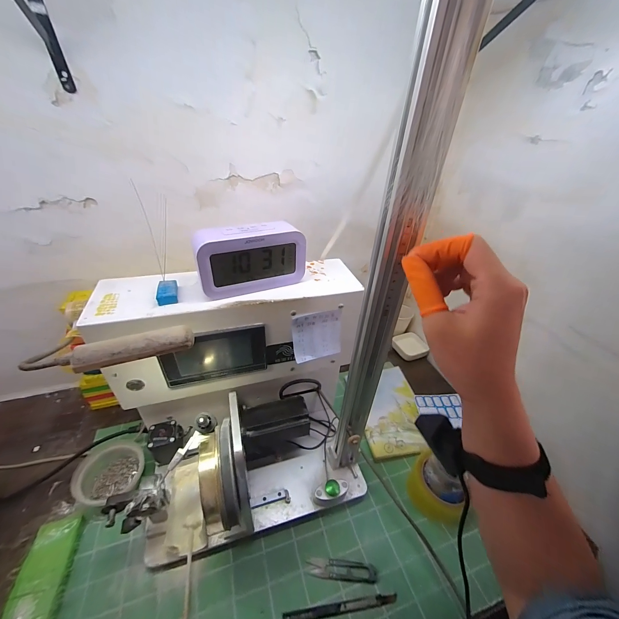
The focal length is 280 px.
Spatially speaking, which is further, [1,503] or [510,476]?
[1,503]

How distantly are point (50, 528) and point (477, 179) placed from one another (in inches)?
37.51

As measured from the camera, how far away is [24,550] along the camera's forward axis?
41.7 cm

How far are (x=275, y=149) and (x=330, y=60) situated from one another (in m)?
0.16

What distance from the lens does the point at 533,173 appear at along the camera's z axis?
18.83 inches

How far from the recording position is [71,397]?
649 mm

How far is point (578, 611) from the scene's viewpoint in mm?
227

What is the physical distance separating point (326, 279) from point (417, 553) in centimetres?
43.5

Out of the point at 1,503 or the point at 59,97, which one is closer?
the point at 59,97

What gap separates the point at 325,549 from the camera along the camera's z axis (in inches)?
16.86

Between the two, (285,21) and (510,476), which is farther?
(285,21)

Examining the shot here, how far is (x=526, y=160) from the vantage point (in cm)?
48.4

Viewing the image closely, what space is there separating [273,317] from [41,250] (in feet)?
1.46

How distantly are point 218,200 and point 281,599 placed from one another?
24.88 inches

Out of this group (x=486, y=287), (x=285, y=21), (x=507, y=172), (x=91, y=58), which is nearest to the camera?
(x=486, y=287)

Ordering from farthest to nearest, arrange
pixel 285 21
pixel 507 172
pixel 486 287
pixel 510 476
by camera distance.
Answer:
pixel 507 172 > pixel 285 21 > pixel 510 476 > pixel 486 287

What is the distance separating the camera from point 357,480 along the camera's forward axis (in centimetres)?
48.9

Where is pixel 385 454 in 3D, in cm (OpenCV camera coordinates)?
(14.4, 27.6, 53.5)

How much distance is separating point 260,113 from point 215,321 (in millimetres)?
371

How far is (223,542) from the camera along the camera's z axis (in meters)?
0.41

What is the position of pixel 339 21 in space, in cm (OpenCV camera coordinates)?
(4.6, -43.6, 42.7)

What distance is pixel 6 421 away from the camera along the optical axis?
583 mm

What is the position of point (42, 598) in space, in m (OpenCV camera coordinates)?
(-0.346, 0.374, 0.365)
